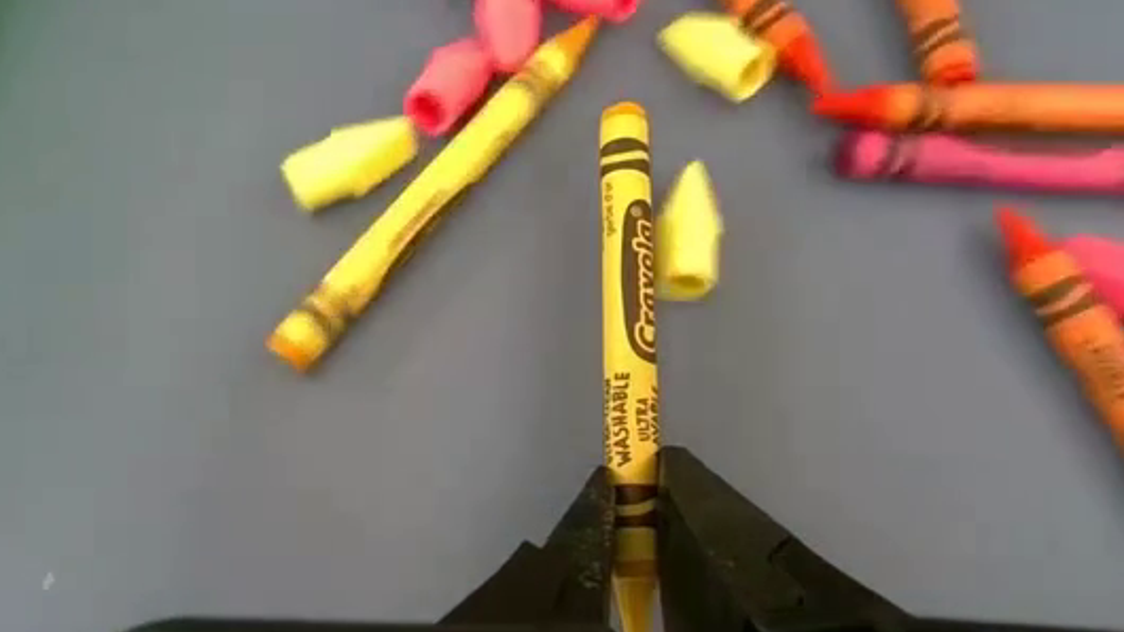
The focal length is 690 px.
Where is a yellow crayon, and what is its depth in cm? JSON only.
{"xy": [310, 329], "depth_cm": 11.9}
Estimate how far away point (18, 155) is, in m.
0.140
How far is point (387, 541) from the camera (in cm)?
11.5
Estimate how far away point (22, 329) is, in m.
0.128
